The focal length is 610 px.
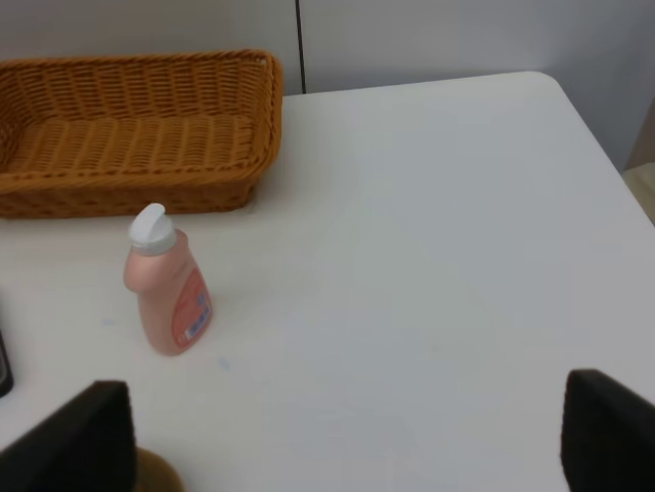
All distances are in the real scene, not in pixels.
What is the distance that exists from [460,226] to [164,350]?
0.265 meters

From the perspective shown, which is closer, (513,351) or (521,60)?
(513,351)

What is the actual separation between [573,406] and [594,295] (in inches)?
15.72

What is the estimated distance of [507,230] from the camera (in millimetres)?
527

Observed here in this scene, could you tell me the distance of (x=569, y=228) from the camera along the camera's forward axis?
52.5cm

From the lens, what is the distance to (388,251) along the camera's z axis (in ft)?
1.695

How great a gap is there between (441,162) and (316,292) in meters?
0.197

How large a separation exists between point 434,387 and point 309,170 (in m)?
0.257

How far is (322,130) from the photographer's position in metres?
0.638

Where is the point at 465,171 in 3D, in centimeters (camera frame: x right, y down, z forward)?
(13.1, -7.4, 58.2)

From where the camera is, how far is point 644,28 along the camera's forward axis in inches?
26.44

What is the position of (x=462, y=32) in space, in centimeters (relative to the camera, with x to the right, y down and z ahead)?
(14.5, -23.2, 66.2)

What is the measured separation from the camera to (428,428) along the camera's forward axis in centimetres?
40.6

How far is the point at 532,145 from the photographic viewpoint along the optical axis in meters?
0.604

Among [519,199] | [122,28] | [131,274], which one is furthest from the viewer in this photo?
[122,28]

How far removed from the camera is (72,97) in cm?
64.4

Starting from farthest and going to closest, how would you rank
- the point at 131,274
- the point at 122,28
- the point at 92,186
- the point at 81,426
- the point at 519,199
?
the point at 122,28 > the point at 519,199 > the point at 92,186 > the point at 131,274 > the point at 81,426

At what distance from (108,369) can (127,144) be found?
0.891 ft

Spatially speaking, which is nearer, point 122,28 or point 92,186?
point 92,186

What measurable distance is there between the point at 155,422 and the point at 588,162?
0.443 meters

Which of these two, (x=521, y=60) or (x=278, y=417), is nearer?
(x=278, y=417)

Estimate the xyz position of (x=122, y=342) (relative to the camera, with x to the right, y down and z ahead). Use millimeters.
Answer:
(-153, 69, 465)

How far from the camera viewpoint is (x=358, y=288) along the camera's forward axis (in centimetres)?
49.0
